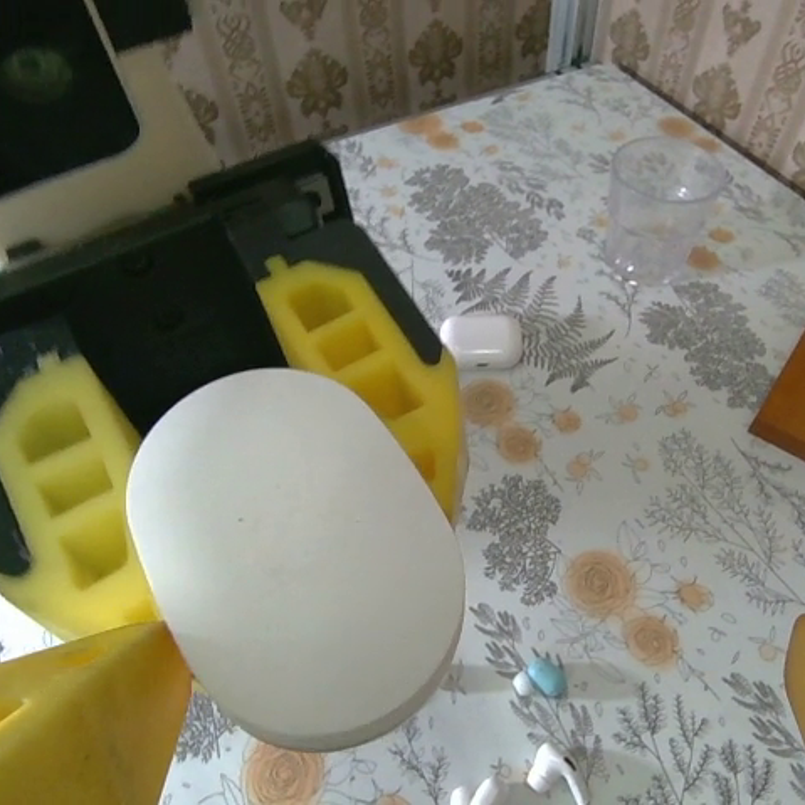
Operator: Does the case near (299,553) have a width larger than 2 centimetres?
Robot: yes
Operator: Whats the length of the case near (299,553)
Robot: Looks like 5.8 centimetres.
